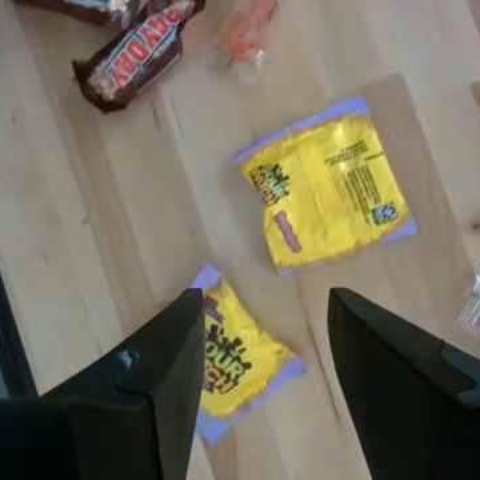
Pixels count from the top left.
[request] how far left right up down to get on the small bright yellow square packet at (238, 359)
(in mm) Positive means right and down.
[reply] -10, 88
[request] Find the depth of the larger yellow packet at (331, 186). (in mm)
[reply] 236
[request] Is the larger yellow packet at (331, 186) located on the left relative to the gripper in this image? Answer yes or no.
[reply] no
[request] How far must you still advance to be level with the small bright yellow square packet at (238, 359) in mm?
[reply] 102
